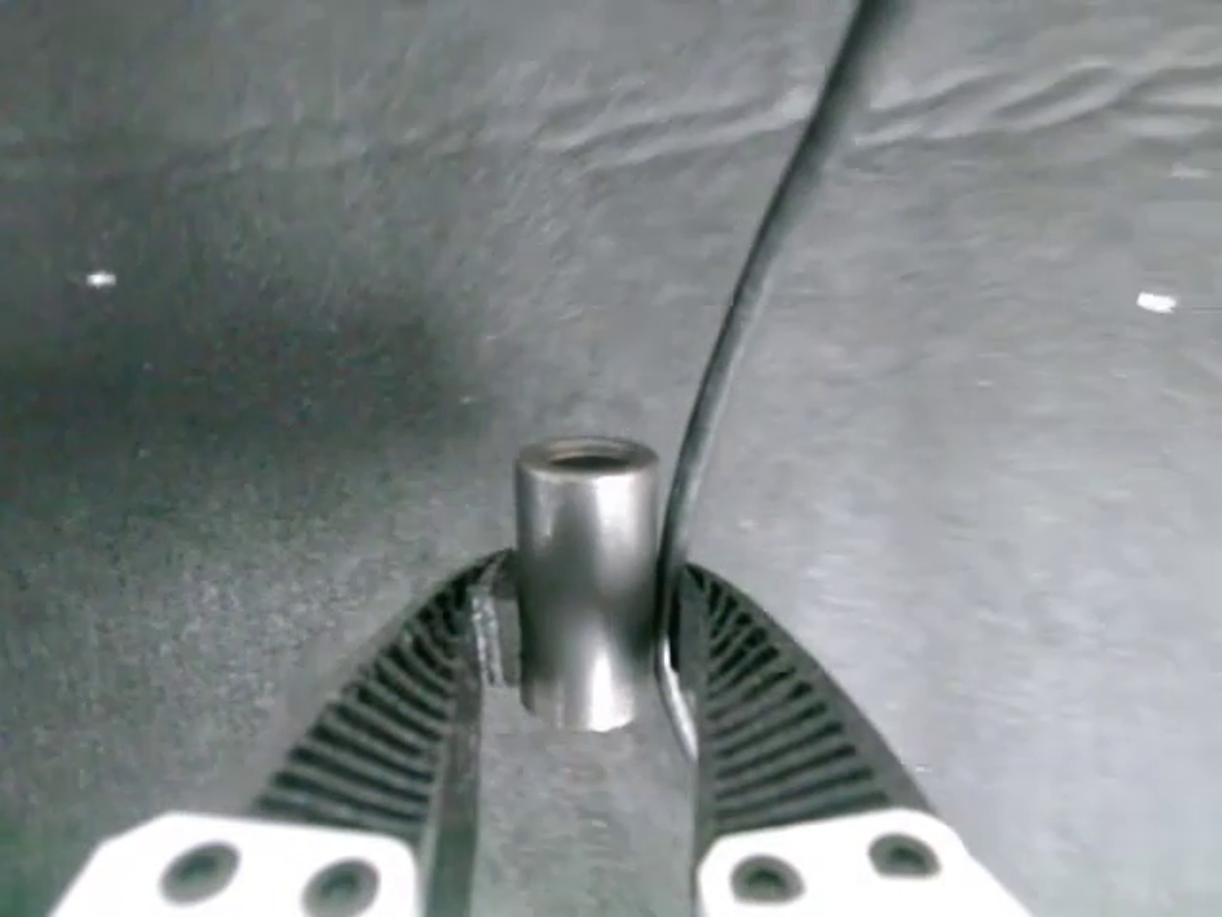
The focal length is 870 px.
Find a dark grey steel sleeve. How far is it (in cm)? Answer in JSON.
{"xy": [587, 491], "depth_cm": 11.2}
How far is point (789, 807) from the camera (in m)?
0.085
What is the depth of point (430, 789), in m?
0.086
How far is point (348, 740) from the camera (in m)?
0.090
